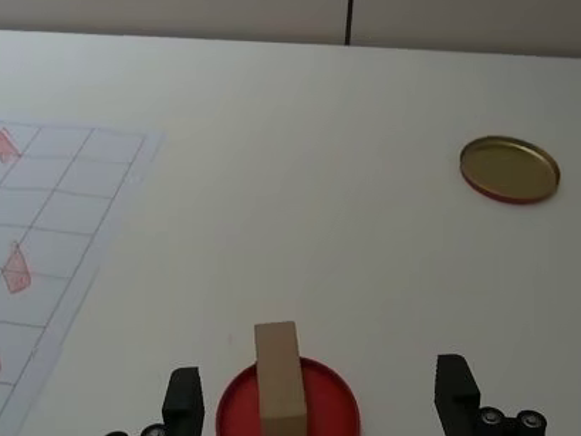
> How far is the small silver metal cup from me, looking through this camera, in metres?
no small silver metal cup in this image
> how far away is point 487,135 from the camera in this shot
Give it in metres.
around 0.394 metres
